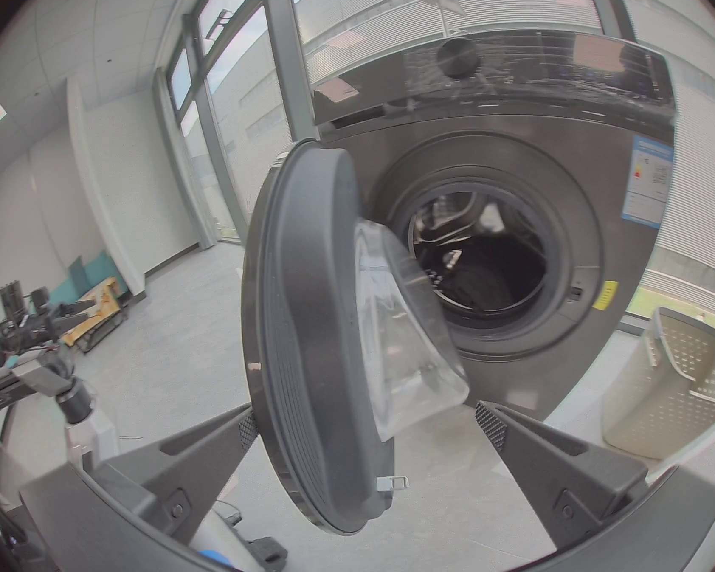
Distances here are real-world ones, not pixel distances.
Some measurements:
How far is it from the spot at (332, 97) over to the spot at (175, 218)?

Approximately 367.6 cm.

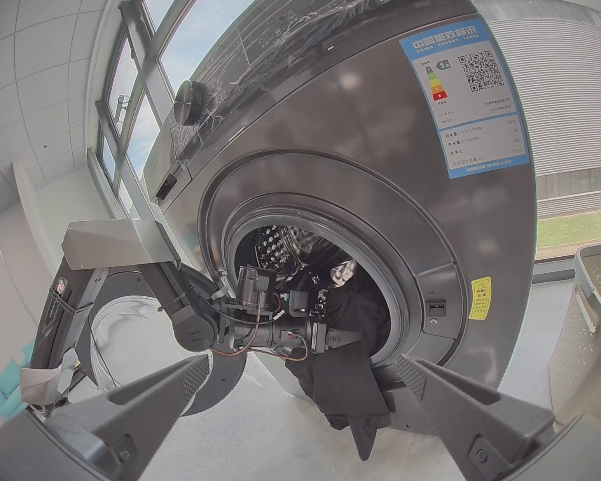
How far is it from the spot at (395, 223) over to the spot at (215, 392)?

Approximately 55.0 cm.

